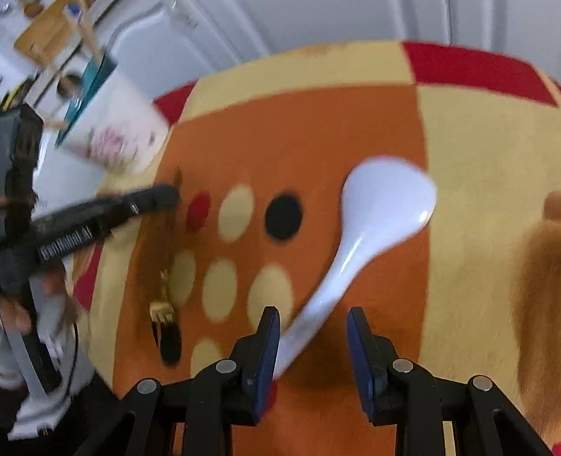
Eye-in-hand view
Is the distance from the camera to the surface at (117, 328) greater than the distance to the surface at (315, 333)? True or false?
True
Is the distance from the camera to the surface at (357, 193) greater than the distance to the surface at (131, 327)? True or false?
False
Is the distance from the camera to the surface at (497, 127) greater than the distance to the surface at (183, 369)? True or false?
False
